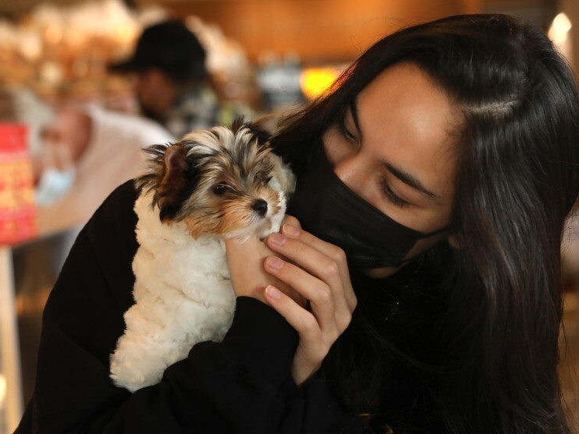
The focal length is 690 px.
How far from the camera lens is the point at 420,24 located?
4.88ft

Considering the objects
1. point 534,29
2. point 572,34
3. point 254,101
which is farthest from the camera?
point 254,101

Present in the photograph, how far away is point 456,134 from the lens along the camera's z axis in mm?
1316

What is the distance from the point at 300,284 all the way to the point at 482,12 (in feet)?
2.61

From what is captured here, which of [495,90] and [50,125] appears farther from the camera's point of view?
[50,125]

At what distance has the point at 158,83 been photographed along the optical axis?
13.5 ft

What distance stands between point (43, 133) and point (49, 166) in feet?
0.58

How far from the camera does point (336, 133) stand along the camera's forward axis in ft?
4.69

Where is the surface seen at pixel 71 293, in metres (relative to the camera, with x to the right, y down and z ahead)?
(-0.41, 0.14, 1.28)

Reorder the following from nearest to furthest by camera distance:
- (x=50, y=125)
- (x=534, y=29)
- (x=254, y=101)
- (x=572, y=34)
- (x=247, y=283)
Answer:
(x=247, y=283), (x=534, y=29), (x=50, y=125), (x=572, y=34), (x=254, y=101)

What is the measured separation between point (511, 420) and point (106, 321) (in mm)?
841

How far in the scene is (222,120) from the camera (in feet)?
15.2

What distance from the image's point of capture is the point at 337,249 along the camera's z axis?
1252 mm

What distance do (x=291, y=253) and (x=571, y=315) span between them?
5.67 metres

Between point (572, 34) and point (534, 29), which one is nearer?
point (534, 29)

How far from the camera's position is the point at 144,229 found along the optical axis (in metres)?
1.29

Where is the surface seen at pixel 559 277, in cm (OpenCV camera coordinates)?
(56, 13, 146)

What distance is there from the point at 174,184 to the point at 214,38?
621 centimetres

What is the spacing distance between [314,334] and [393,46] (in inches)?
24.0

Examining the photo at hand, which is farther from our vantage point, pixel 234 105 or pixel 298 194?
pixel 234 105

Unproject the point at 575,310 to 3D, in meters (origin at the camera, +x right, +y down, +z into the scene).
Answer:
(2.55, 0.83, 6.20)

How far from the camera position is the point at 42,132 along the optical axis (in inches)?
133

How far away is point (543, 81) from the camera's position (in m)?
1.38
